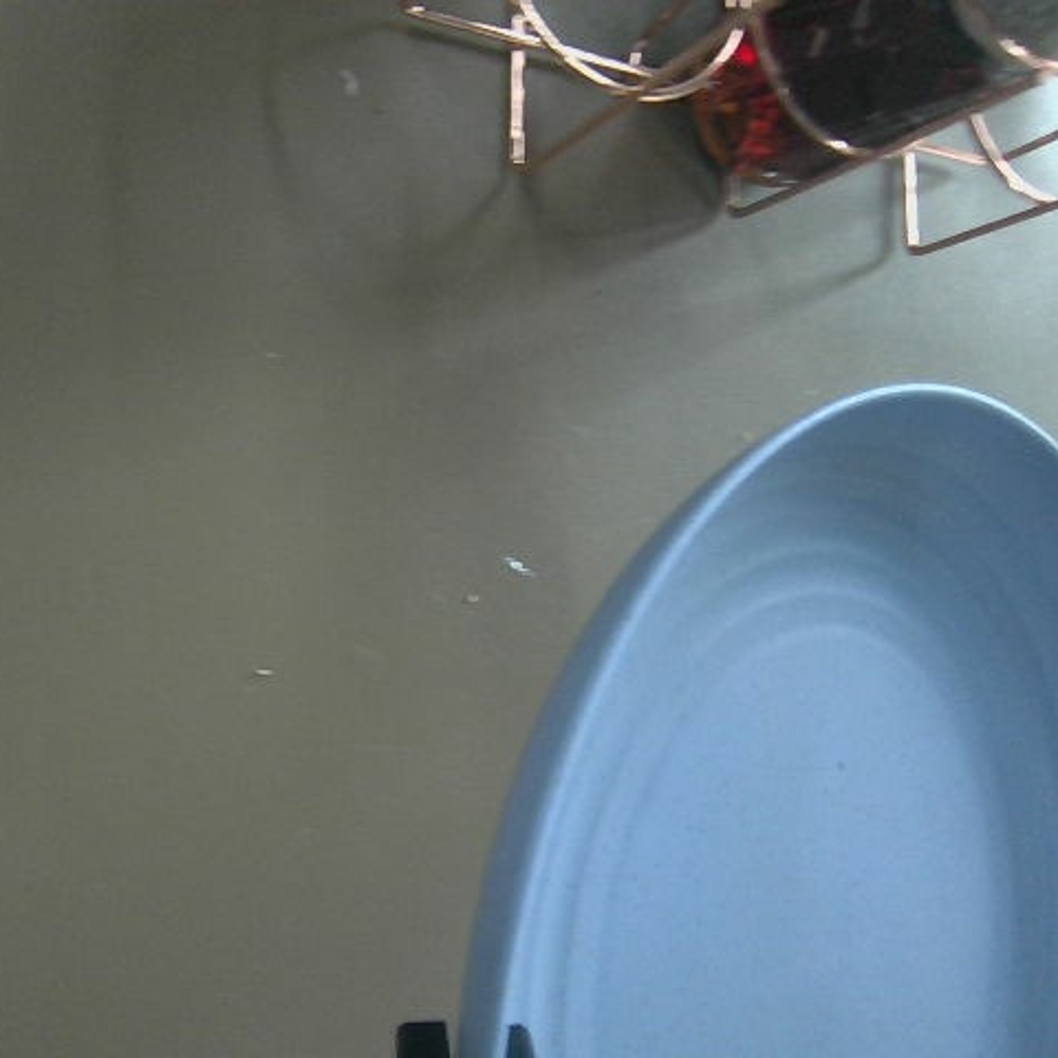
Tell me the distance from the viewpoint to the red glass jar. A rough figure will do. 12 inches
